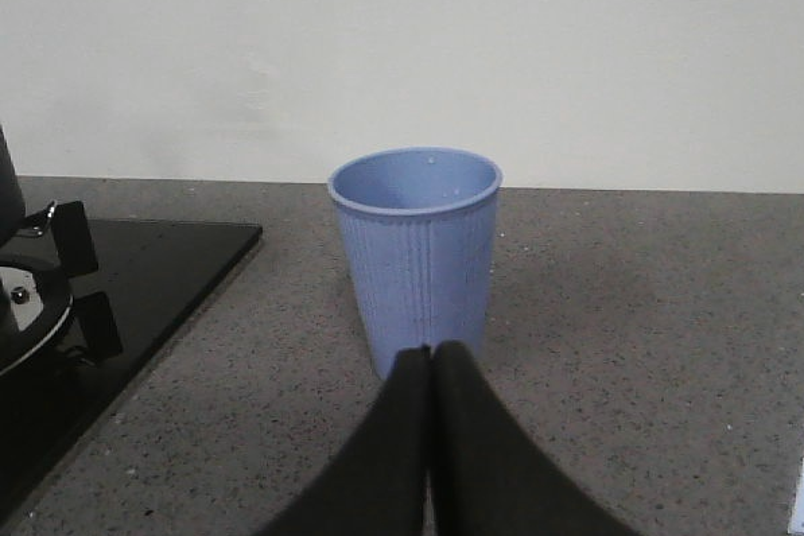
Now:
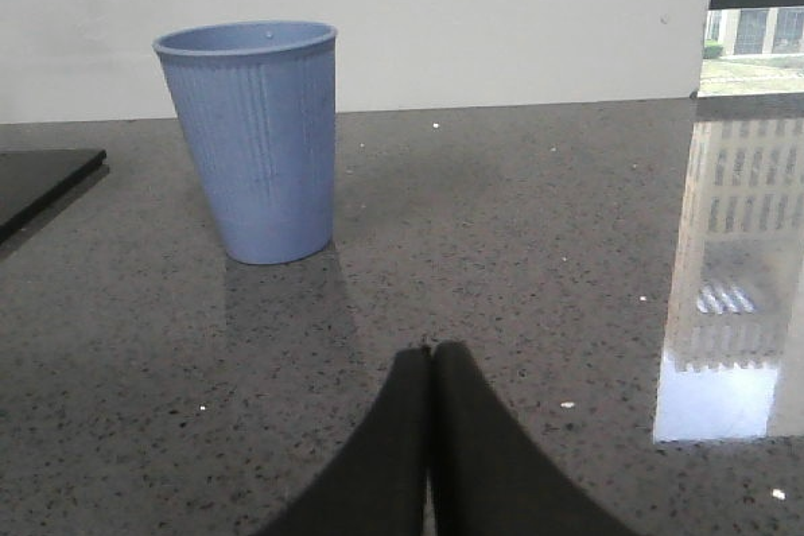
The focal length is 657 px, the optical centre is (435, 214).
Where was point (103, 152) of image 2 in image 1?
[260, 229]
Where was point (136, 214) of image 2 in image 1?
[291, 308]
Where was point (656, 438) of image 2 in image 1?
out of view
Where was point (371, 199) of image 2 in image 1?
[514, 313]
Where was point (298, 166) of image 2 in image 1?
[455, 310]
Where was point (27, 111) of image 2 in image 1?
[192, 169]
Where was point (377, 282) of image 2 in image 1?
hidden
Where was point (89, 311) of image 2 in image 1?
[252, 434]
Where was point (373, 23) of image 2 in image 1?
[521, 105]
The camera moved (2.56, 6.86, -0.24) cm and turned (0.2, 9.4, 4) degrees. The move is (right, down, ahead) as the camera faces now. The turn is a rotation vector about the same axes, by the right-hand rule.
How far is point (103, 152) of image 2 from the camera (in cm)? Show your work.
In image 1: (260, 229)
Lens distortion: small
Corrected for the turn = (260, 229) rotated by (-0.2, -9.4, -4) degrees = (140, 249)
Shift in y = 249 - 152 = 97 px
Pixels from centre = 249 - 214 = 35 px
Depth = (focal length * move down - pixels from centre * move ahead) / shift = (657 * 6.86 - 35 * (-0.24)) / 97 = (4507.02 - (-8.4)) / 97 = 4515.42 / 97 = 46.6 cm
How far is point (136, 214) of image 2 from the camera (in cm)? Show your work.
In image 1: (291, 308)
Lens distortion: small
Corrected for the turn = (291, 308) rotated by (-0.2, -9.4, -4) degrees = (180, 329)
Shift in y = 329 - 214 = 115 px
Pixels from centre = 329 - 214 = 115 px
Depth = (focal length * move down - pixels from centre * move ahead) / shift = (657 * 6.86 - 115 * (-0.24)) / 115 = (4507.02 - (-27.6)) / 115 = 4534.62 / 115 = 39.4 cm
